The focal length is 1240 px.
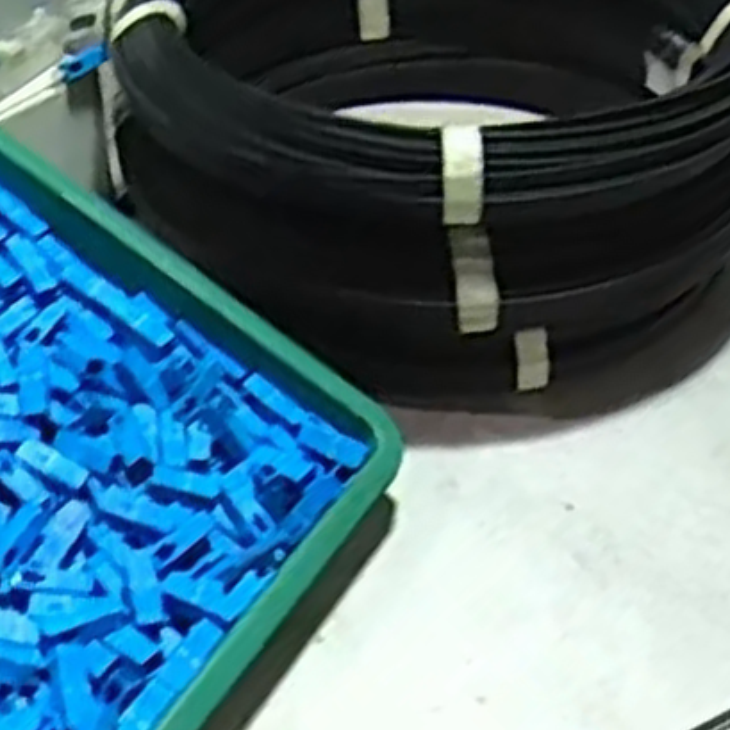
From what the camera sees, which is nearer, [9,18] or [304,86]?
[9,18]

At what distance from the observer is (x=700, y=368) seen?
0.526 meters

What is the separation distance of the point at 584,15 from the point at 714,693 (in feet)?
1.184

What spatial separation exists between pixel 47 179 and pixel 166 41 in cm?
8.3

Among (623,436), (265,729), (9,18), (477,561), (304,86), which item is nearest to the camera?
(265,729)

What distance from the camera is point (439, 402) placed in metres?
0.511

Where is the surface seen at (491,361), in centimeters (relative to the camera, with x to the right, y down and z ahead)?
(5.1, -0.2, 50.3)

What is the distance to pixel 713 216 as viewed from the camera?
0.540 meters

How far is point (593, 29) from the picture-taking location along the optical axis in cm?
63.2

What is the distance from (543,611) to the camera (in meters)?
0.431

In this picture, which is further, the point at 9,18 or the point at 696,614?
the point at 9,18

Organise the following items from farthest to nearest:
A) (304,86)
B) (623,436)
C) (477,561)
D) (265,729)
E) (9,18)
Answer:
(304,86), (9,18), (623,436), (477,561), (265,729)

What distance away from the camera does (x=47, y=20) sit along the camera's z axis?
571mm

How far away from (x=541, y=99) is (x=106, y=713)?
0.426 metres

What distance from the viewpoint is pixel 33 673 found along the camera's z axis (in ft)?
1.252

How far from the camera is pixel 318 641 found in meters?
0.427

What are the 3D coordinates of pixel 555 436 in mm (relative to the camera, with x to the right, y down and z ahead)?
(76, 28, 501)

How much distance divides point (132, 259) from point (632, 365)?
0.209 metres

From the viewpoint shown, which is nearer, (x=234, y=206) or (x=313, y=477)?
(x=313, y=477)

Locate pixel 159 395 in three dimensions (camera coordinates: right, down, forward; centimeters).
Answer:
(-7.5, 1.1, 45.5)

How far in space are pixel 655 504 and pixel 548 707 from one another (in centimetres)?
10.2

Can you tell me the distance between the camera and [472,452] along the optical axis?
492 millimetres

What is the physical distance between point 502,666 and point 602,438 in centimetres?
12.0
